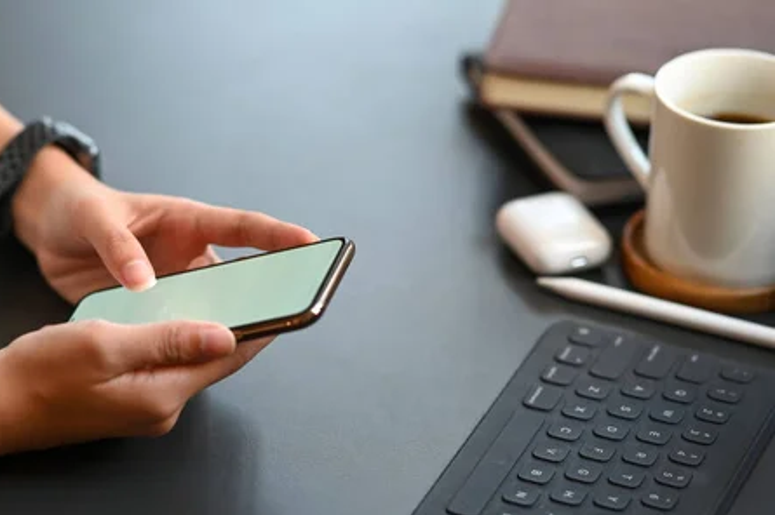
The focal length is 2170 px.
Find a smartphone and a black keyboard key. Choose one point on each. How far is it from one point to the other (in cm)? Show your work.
Smartphone: at (235, 291), depth ≈ 104.2 cm
Black keyboard key: at (497, 463), depth ≈ 102.1 cm
Offset across the image ≈ 14.7 cm
Depth offset = 104.2 − 102.1 = 2.1 cm
Straight-line distance = √(offset across the image² + depth offset²) = √(14.7² + 2.1²) = 14.8 cm
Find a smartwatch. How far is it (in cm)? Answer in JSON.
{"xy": [18, 166], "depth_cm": 121.2}
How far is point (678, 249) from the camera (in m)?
1.118
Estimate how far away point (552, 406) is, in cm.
105.5
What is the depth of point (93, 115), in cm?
131.3
